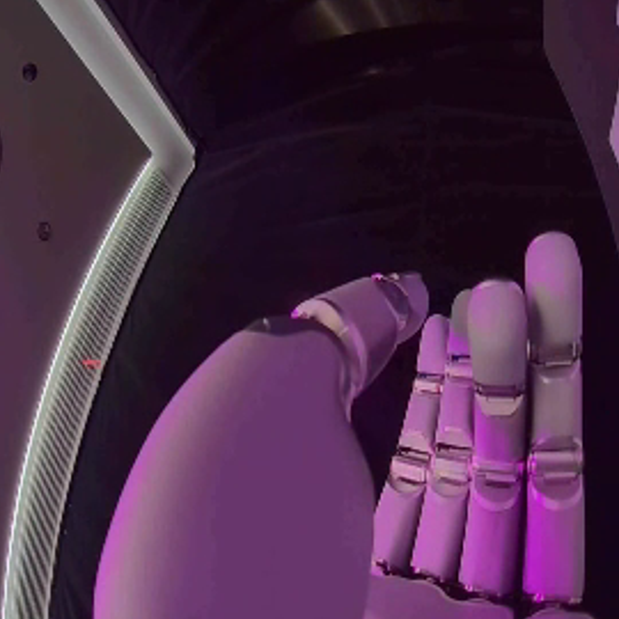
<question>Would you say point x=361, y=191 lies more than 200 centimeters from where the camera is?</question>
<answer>No.</answer>
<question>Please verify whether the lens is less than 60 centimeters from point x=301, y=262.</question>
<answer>No.</answer>
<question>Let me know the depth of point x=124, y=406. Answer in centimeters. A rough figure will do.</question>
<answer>About 112 centimeters from the camera.</answer>
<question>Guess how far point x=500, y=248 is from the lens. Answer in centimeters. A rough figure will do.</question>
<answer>That's 66 centimeters.</answer>
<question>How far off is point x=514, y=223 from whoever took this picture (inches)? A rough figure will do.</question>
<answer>Approximately 26 inches.</answer>
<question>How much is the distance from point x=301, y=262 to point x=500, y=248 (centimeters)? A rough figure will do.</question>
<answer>My estimate is 55 centimeters.</answer>
